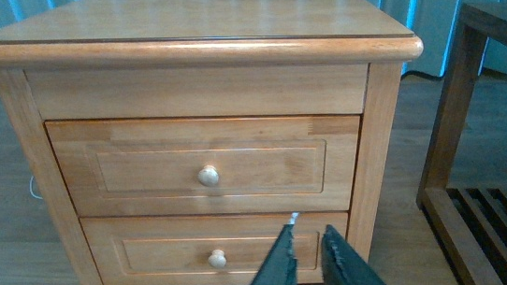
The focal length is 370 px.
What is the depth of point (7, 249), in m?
0.82
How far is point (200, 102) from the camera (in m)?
0.42
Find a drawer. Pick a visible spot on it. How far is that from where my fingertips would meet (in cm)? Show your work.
Where the fingertips would meet: at (298, 233), depth: about 10.0 cm
Drawer: at (132, 166), depth: about 46.8 cm
Ahead = object depth - fingertip depth = 46.8 - 10.0 = 36.8 cm
Right of the fingertips: about -18.0 cm
Down from the fingertips: about -0.2 cm
Distance = sqrt(ahead^2 + right^2 + down^2) = sqrt(36.8^2 + (-18.0)^2 + (-0.2)^2) = 41.0 cm
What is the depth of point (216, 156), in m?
0.46
